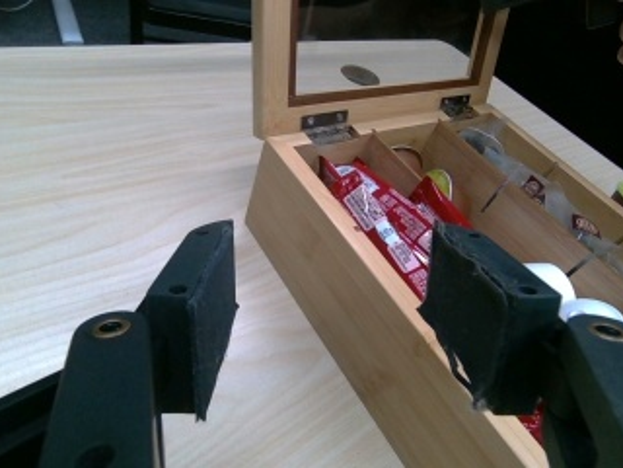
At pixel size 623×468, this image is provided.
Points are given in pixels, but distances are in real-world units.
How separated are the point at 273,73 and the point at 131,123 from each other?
6.26 inches

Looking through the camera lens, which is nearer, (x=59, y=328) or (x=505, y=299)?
(x=505, y=299)

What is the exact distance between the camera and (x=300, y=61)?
0.25m

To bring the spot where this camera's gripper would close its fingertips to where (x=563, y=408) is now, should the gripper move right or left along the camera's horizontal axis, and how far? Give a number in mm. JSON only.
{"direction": "right", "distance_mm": 35}

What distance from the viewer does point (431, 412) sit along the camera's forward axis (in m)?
0.19

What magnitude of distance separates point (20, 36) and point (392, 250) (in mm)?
1771

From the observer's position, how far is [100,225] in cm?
26.4

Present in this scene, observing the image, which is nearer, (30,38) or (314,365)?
(314,365)

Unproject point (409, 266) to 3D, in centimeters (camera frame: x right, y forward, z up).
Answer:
(4.9, 21.3, -1.6)

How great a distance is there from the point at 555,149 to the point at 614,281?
31.7 cm

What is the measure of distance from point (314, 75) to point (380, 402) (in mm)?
192

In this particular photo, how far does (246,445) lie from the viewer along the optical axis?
20.3 centimetres

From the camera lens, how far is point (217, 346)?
0.09 meters

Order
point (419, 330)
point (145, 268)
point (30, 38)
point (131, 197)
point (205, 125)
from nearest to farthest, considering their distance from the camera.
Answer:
point (419, 330)
point (145, 268)
point (131, 197)
point (205, 125)
point (30, 38)

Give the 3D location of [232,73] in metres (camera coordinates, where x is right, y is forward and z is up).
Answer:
(-0.082, 0.433, 0.166)

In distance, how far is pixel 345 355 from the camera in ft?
0.77

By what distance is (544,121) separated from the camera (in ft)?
1.87

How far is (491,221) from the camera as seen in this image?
30.5 cm

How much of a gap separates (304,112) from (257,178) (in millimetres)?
50

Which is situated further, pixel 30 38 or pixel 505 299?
pixel 30 38

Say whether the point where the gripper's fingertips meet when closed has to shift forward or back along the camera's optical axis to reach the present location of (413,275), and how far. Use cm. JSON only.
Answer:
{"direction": "forward", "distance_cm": 9.7}

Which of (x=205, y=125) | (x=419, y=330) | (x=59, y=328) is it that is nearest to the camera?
(x=419, y=330)

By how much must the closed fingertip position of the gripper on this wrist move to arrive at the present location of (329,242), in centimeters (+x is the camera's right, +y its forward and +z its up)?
(0.4, 10.8, 0.3)

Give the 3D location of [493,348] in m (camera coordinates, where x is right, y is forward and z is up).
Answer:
(0.033, 0.077, -0.021)

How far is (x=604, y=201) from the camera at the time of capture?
31.1 centimetres

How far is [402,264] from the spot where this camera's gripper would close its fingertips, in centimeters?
10.7

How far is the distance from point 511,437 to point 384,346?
64 millimetres
